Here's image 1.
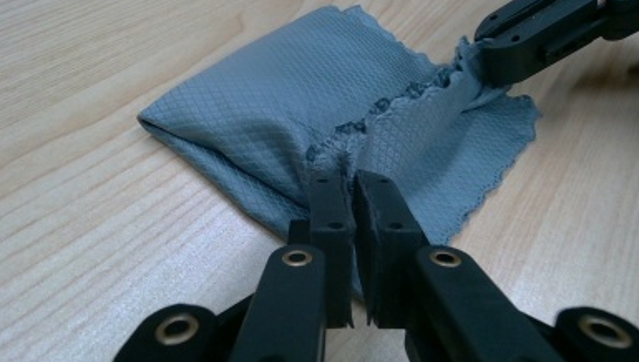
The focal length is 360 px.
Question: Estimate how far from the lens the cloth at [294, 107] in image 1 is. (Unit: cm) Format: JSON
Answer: {"estimate_cm": 13.2}

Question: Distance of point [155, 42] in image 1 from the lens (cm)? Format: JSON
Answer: {"estimate_cm": 17.1}

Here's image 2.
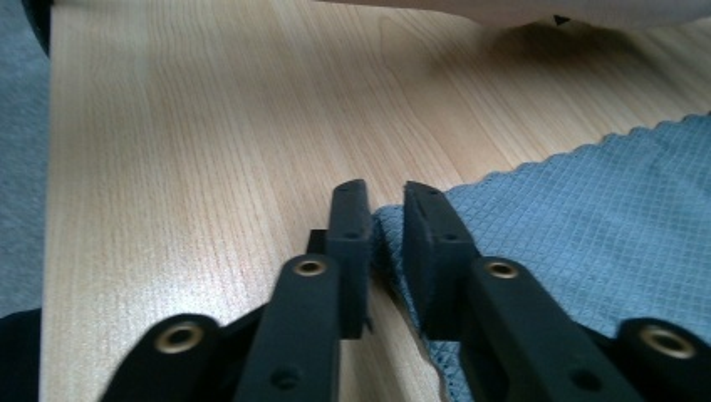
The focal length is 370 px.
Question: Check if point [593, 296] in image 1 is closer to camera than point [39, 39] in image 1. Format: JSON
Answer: {"estimate": true}

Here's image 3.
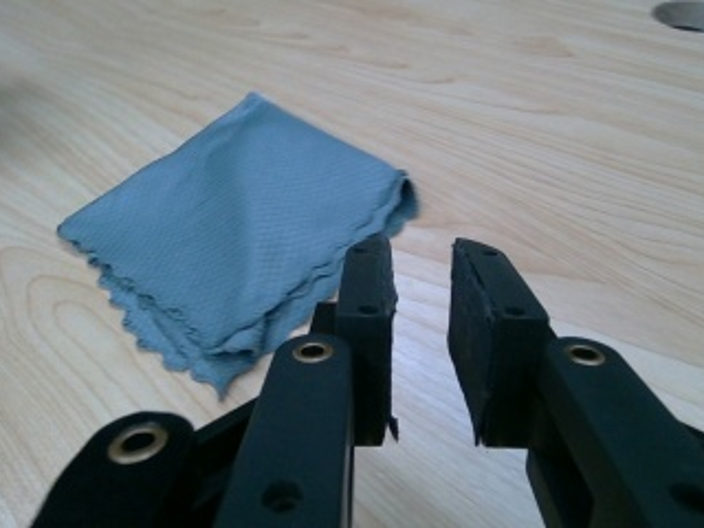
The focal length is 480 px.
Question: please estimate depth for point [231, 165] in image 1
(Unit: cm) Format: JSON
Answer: {"estimate_cm": 11.9}

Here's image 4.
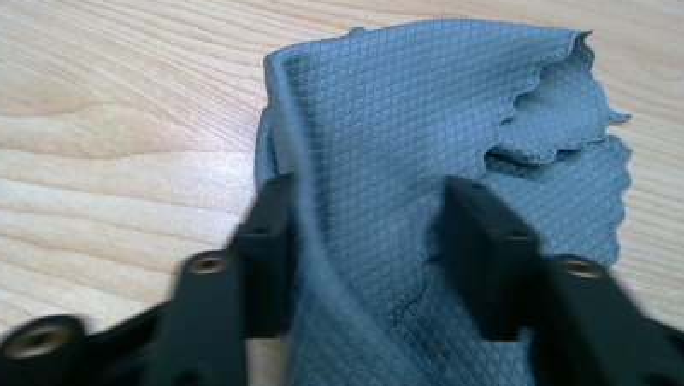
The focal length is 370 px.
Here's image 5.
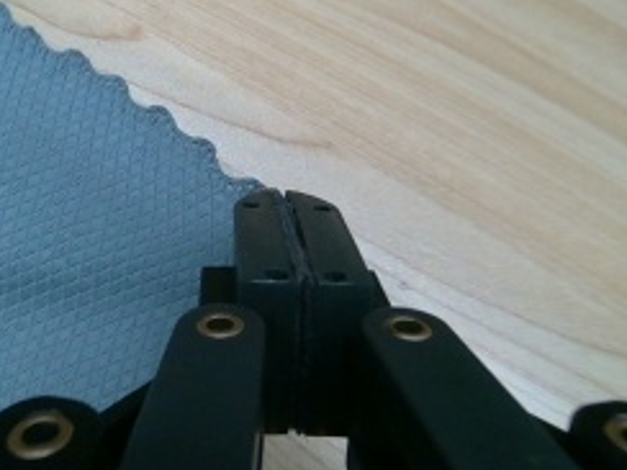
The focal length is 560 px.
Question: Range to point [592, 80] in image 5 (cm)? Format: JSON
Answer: {"estimate_cm": 18.7}

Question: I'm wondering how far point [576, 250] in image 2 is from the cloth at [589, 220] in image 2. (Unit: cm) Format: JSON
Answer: {"estimate_cm": 1.3}

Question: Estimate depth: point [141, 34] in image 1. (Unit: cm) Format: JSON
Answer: {"estimate_cm": 17.3}

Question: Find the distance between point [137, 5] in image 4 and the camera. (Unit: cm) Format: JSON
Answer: {"estimate_cm": 15.7}

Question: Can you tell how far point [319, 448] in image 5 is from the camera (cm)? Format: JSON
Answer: {"estimate_cm": 12.6}

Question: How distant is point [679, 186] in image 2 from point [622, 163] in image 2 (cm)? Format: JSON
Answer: {"estimate_cm": 1.9}

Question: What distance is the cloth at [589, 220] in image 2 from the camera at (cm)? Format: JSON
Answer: {"estimate_cm": 10.7}

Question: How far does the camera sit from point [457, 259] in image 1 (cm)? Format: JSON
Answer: {"estimate_cm": 6.8}

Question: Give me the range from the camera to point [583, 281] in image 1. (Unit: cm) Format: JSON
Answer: {"estimate_cm": 12.6}

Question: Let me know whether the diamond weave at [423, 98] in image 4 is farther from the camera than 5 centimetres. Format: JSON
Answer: {"estimate": true}

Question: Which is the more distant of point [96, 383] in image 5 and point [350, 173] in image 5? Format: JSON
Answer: {"estimate": "point [350, 173] in image 5"}

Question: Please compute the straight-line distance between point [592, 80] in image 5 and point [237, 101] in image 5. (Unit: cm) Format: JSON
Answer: {"estimate_cm": 11.3}

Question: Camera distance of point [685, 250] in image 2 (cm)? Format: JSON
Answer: {"estimate_cm": 10.7}

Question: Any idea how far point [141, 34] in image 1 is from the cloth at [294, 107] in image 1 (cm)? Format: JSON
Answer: {"estimate_cm": 9.9}

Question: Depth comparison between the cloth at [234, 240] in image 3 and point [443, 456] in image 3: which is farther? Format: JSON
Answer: {"estimate": "cloth at [234, 240] in image 3"}

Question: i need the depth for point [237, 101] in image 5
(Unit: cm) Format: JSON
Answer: {"estimate_cm": 15.5}

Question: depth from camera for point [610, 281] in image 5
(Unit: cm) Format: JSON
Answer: {"estimate_cm": 16.0}

